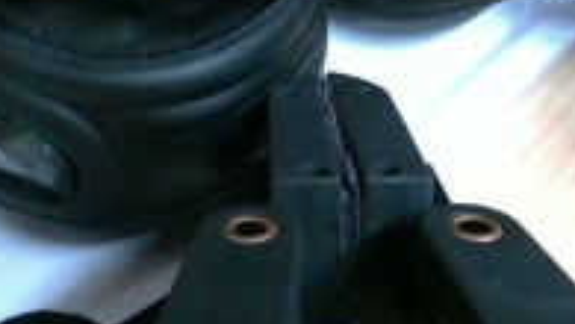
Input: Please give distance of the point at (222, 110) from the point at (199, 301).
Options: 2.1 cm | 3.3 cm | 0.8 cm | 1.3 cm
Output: 3.3 cm
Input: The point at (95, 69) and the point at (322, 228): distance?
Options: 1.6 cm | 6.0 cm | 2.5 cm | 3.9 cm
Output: 3.9 cm
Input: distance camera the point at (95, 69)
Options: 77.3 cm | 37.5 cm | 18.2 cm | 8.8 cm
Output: 8.8 cm
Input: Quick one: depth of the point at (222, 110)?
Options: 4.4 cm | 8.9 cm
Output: 8.9 cm
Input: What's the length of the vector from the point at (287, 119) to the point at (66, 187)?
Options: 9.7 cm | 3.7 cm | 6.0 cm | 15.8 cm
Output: 3.7 cm
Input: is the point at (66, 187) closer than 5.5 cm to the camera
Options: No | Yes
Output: No
